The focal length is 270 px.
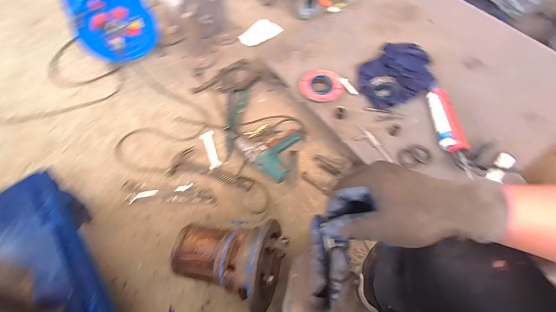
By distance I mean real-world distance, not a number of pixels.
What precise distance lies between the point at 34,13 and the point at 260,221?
1817 mm

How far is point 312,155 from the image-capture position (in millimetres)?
1018

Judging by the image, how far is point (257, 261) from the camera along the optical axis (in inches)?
24.61

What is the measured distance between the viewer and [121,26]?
1.076m

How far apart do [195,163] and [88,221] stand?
387 millimetres

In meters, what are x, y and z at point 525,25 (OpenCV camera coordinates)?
(1.124, -0.595, 1.218)

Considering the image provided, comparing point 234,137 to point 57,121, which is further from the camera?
point 57,121

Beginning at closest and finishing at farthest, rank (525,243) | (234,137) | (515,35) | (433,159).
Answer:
(525,243) < (433,159) < (234,137) < (515,35)

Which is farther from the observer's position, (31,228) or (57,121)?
(57,121)

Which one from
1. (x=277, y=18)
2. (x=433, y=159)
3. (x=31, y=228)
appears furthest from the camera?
(x=277, y=18)

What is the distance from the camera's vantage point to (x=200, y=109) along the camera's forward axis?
1108 millimetres

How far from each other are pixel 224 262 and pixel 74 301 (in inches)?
12.96

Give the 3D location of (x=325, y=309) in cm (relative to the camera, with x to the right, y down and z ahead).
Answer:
(4.8, 15.2, 26.5)

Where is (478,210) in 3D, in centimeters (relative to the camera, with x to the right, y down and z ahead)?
(18.6, 5.0, 24.9)

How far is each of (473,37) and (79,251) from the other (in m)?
1.597

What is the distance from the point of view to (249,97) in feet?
3.776

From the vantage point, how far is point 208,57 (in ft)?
3.993

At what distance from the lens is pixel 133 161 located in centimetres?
100.4

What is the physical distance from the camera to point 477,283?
31.3 centimetres

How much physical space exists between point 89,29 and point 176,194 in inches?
29.38

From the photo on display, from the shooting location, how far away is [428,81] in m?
0.973

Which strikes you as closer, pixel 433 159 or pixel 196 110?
pixel 433 159

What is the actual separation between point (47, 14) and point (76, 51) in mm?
587
